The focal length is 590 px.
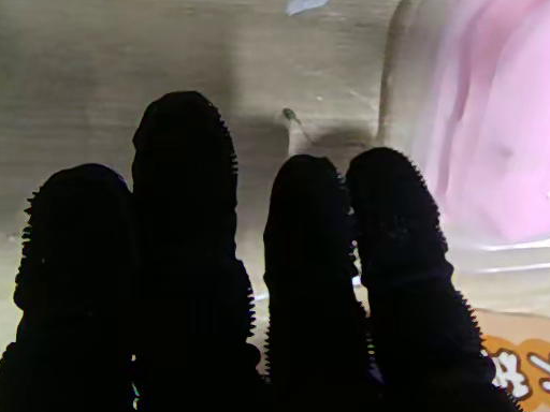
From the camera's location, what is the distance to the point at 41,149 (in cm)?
14.7

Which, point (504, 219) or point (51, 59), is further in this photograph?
point (504, 219)

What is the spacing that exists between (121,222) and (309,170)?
0.037 metres

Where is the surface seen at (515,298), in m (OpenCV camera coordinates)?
(0.088, 0.034, 0.208)

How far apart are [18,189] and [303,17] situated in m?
0.086

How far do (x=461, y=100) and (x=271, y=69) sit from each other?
46 millimetres

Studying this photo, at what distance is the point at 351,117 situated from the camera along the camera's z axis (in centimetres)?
13.9

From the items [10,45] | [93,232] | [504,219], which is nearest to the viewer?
[93,232]

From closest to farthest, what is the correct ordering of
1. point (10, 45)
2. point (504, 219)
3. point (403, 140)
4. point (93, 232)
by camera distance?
point (93, 232) < point (10, 45) < point (403, 140) < point (504, 219)

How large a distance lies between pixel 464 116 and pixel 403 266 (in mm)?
49

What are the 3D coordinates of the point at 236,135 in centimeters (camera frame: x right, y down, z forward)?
(-0.9, -1.7, 14.3)

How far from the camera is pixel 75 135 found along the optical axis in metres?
0.143

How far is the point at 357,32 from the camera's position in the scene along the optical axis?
0.393 ft

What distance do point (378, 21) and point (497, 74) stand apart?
0.108ft

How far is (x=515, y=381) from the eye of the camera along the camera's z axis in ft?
0.636

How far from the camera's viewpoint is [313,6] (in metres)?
0.115

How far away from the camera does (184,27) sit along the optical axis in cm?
12.0

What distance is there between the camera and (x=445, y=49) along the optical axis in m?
0.123

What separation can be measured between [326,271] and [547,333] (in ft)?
0.471

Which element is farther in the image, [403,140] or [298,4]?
[403,140]

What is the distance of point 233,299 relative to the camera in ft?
0.336

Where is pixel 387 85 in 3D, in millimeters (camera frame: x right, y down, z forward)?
(26, -28, 131)
